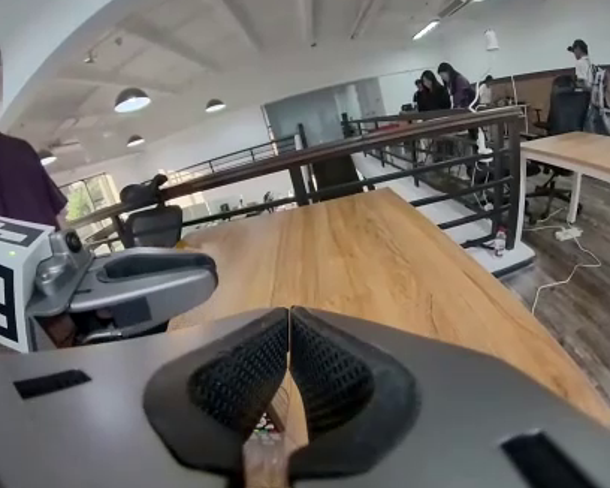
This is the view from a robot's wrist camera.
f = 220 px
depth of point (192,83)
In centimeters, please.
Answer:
Maybe 465 cm.
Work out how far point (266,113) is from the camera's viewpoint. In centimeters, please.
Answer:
I'd estimate 536 cm.
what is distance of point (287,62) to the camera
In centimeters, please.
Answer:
I'd say 463 cm.
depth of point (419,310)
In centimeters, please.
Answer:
Looks like 43 cm.
